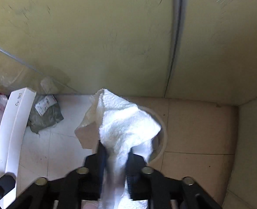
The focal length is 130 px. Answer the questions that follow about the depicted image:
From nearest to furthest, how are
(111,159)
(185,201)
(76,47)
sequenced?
1. (185,201)
2. (111,159)
3. (76,47)

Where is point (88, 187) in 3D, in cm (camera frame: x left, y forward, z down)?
(2.2, 6.4, 4.8)

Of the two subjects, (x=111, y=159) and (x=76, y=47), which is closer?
(x=111, y=159)

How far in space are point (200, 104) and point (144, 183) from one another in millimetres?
484

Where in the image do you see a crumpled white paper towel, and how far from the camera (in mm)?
(127,129), 110 mm

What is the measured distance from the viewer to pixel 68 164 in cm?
55.1

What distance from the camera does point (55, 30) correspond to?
6.12 inches

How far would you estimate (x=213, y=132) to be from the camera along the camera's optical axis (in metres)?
0.45

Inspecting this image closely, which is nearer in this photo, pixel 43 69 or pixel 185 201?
pixel 185 201

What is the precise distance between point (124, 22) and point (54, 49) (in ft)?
0.48

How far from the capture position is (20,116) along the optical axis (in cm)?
14.0

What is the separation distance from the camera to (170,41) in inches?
6.82

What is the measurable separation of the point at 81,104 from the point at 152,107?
318 millimetres

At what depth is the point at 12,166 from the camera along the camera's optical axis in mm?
114

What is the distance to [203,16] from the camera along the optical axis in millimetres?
111

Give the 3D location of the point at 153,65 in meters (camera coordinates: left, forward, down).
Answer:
(-0.050, 0.256, -0.076)

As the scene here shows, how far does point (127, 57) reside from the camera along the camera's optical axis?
0.24 metres

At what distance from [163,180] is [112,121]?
0.06m
